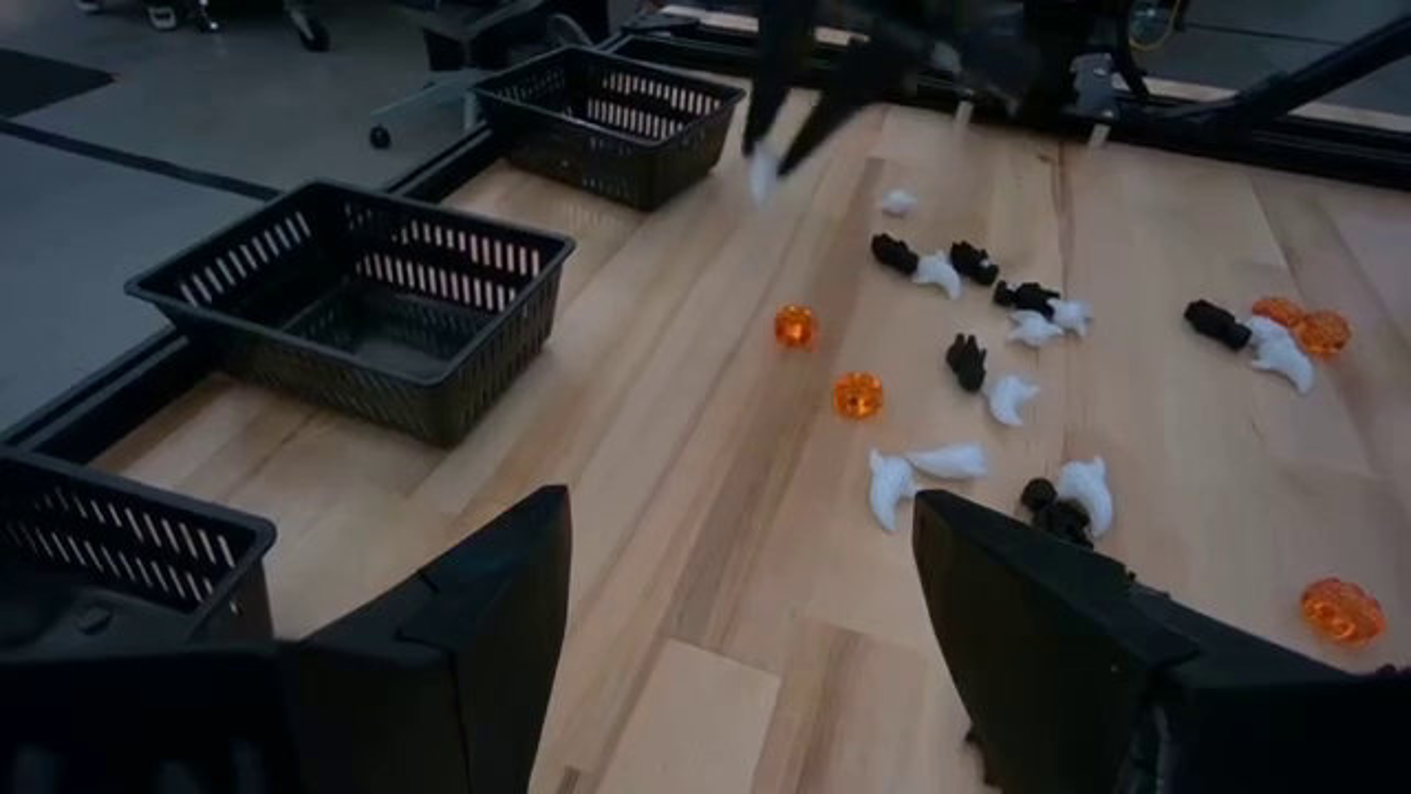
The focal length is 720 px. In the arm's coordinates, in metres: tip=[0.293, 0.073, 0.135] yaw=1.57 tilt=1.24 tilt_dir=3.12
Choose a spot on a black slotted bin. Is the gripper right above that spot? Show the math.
Black slotted bin: pixel (364, 298)
Spot straight below the gripper: below the picture
Error right in the picture ≈ -0.188 m
Error up in the picture ≈ 0.257 m
Picture right, in the arm's axes = (cos(yaw), sin(yaw)) = (cos(1.57), sin(1.57)) = (0.001, 1.000)
Picture up, in the arm's axes = (-sin(yaw), cos(yaw)) = (-1.000, 0.001)
Move = error right × picture right + error up × picture up = -0.188 × (0.001, 1.000) + 0.257 × (-1.000, 0.001) = (-0.257, -0.188) m
New position = tip + move = (0.293, 0.073) + (-0.257, -0.188) = (0.036, -0.115) m
Length of the move = √((-0.257)² + (-0.188)²) = 0.318 m
Lined up (within 0.02 m)? 0.318 ≥ 0.02, so no
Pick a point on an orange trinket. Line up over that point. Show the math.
Orange trinket: pixel (1345, 616)
Spot straight below the gripper: below the picture
Error right in the picture ≈ 0.228 m
Error up in the picture ≈ 0.077 m
Picture right, in the arm's axes = (cos(yaw), sin(yaw)) = (cos(1.57), sin(1.57)) = (0.001, 1.000)
Picture up, in the arm's axes = (-sin(yaw), cos(yaw)) = (-1.000, 0.001)
Move = error right × picture right + error up × picture up = 0.228 × (0.001, 1.000) + 0.077 × (-1.000, 0.001) = (-0.077, 0.228) m
New position = tip + move = (0.293, 0.073) + (-0.077, 0.228) = (0.216, 0.301) m
Length of the move = √((-0.077)² + 0.228²) = 0.241 m
Lined up before the move (within 0.02 m)? 0.241 ≥ 0.02, so no
